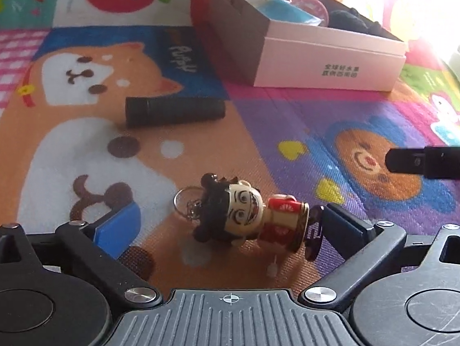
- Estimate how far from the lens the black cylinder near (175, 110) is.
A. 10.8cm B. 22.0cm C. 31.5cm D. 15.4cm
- B
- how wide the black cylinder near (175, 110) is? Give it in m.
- 0.023m.
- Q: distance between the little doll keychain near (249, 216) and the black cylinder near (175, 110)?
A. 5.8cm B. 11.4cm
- B
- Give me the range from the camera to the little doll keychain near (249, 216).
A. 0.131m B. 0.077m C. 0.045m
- A
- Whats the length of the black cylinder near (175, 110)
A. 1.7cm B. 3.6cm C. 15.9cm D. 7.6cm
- D
